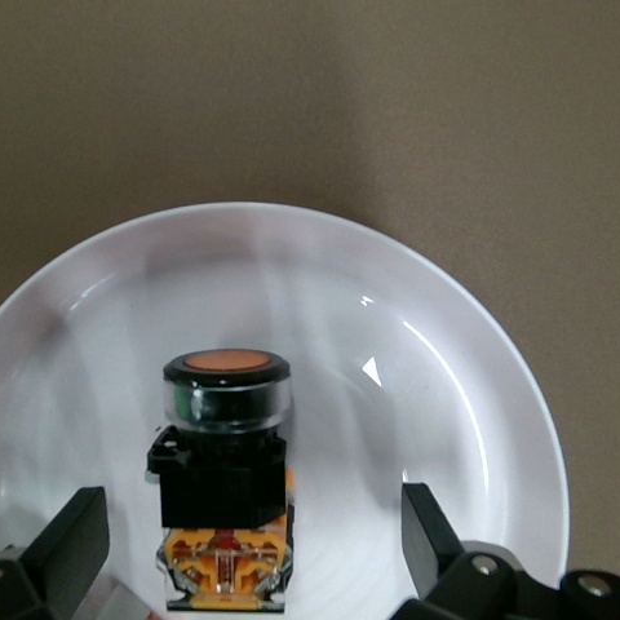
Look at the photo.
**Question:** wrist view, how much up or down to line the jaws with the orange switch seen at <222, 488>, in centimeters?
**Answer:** Up: 1.8 cm

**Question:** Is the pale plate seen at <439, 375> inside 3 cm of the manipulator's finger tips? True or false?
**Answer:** False

